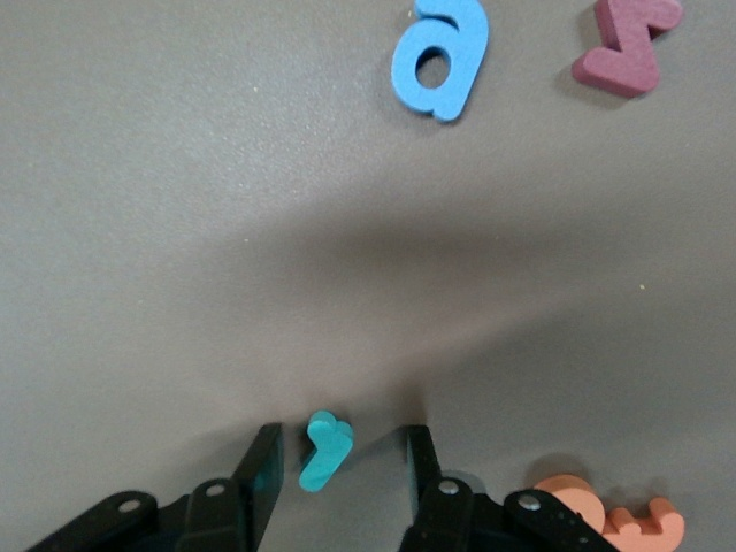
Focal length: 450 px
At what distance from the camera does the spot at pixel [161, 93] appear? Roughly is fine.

Its depth is about 133 mm.

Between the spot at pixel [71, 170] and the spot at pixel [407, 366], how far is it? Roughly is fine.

It comes to 124 mm.

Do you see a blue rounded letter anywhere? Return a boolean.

true

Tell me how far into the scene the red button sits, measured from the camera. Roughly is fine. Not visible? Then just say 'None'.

None

